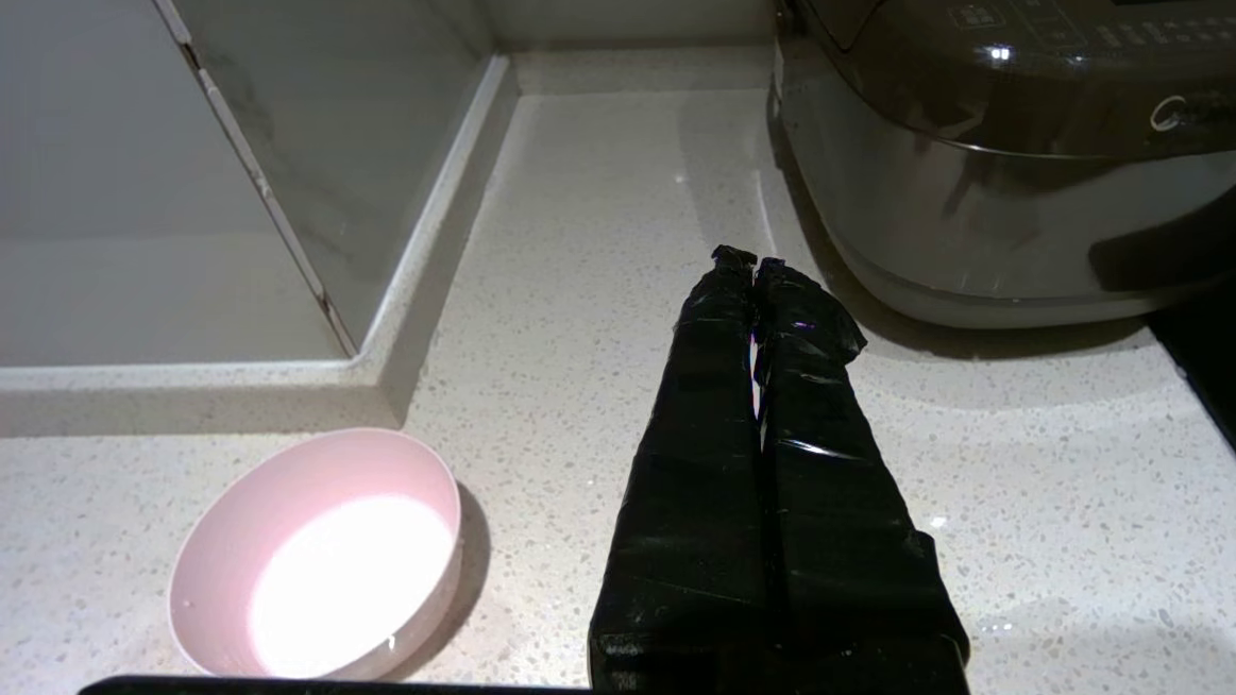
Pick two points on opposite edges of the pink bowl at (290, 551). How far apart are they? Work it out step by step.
True size ≈ 11.7 cm
Edges: (181, 548), (461, 557)
Size in pixels = √((461 - 181)² + (557 - 548)²) = 280 px
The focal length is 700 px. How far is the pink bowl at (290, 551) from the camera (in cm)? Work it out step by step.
Depth = focal length × true size / size in pixels = 700 × 11.7 / 280 = 29.2 cm
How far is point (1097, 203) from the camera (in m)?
0.328
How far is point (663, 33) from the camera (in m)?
0.615
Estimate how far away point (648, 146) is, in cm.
56.6
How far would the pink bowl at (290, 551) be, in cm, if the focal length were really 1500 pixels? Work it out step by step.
Depth = focal length × true size / size in pixels = 1500 × 11.7 / 280 = 62.7 cm
